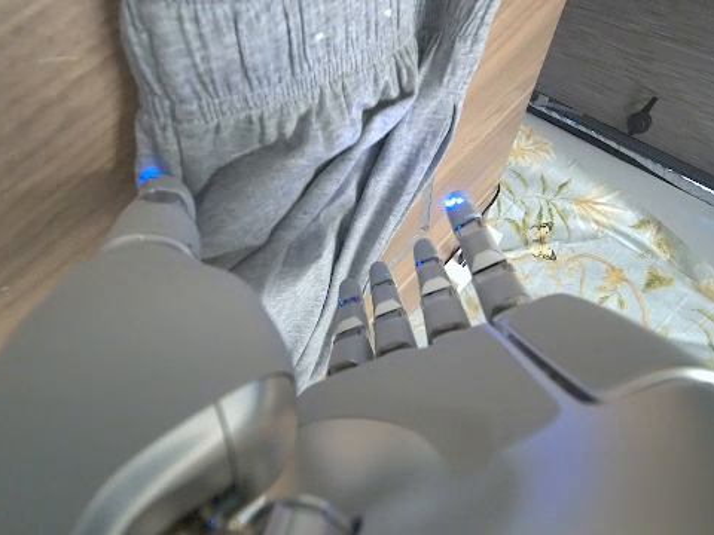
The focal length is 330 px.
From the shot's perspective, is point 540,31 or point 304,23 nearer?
point 304,23

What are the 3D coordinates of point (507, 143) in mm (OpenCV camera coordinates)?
(227, -171, 501)

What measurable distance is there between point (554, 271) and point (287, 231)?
67.5 cm

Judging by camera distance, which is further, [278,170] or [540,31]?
[540,31]

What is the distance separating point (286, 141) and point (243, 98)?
2.4cm

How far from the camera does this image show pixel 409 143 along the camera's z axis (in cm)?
20.6

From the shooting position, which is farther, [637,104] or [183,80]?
[637,104]

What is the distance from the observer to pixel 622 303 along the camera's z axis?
0.634 meters

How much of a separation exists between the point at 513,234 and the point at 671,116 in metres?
1.227

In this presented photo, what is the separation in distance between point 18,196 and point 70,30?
5.5 centimetres

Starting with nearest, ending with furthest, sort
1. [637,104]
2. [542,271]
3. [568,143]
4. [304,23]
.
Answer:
1. [304,23]
2. [542,271]
3. [637,104]
4. [568,143]

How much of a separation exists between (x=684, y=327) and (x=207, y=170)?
2.683 feet

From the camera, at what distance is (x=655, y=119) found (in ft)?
4.585

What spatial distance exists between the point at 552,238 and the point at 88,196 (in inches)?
30.60

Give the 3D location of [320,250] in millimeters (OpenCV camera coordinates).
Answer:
(-25, -10, 225)

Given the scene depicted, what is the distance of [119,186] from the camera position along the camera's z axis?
0.454ft

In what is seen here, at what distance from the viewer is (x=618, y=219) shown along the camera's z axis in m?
0.673

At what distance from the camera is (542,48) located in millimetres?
386

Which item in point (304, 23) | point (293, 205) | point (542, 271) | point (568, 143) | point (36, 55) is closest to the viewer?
point (36, 55)

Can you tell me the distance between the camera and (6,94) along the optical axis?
101 millimetres

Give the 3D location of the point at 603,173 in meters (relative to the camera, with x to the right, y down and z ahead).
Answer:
(1.173, -0.412, 1.582)

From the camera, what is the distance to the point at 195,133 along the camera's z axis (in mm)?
122

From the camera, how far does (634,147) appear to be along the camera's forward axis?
1.525 metres
